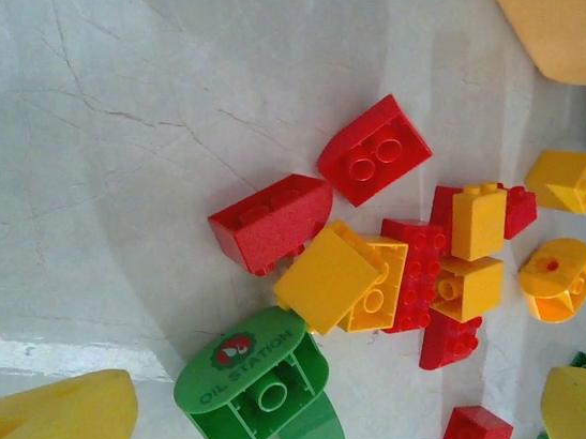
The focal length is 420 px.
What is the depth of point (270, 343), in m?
0.179
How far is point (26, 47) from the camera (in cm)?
13.7
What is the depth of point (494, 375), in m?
0.353
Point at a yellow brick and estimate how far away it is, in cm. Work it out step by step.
Pixel: (480, 203)
Endpoints: (477, 258), (479, 187)
Size in the image = √((479 − 477)² + (258 − 187)²) = 71 px
Physical size ≈ 4.3 cm
Depth = focal length × physical size ÷ size in the image = 420 × 4.3 ÷ 71 = 25.4 cm
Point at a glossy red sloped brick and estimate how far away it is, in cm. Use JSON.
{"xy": [477, 436], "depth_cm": 30.9}
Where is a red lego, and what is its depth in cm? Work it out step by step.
Pixel: (379, 147)
Endpoints: (349, 124), (390, 182)
Size in the image = √((390 − 349)² + (182 − 124)²) = 71 px
Physical size ≈ 3.5 cm
Depth = focal length × physical size ÷ size in the image = 420 × 3.5 ÷ 71 = 20.7 cm
